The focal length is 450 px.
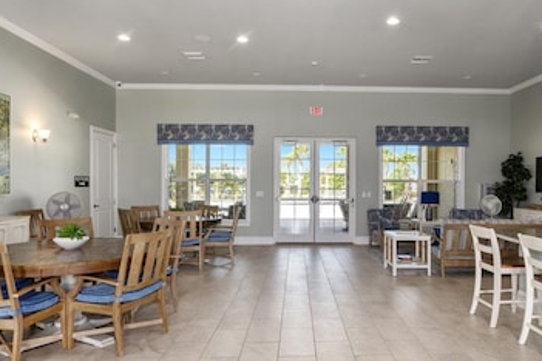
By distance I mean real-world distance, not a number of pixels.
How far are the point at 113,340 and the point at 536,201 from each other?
7.39 meters

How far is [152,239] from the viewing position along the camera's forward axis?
3501mm

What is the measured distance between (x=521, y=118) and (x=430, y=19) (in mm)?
4517

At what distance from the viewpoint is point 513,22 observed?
525 centimetres

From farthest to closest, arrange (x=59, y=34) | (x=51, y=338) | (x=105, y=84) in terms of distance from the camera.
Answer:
(x=105, y=84) → (x=59, y=34) → (x=51, y=338)

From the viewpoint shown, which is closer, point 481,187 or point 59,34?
point 59,34

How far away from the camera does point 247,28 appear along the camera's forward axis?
577 cm

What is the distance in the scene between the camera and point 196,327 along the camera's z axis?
13.1ft

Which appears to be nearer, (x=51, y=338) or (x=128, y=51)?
(x=51, y=338)

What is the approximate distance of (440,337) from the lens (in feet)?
11.9

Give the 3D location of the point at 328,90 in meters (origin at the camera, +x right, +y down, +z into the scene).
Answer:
(1.18, -1.83, 9.17)

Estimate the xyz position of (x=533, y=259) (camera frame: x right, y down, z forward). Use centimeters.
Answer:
(202, 61, 332)

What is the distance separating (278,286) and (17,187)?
359 cm

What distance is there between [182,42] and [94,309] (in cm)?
414

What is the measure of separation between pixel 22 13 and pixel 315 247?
591cm

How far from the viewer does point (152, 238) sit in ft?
11.5

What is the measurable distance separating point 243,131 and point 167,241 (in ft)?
18.5

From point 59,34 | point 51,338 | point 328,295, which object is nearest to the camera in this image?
point 51,338

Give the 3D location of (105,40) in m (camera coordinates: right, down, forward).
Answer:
(-2.24, -1.91, 6.50)

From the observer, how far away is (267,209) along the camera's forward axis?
9302mm

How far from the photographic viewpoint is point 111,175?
918 cm

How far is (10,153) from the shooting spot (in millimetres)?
5978

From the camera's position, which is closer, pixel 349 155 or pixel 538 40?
pixel 538 40
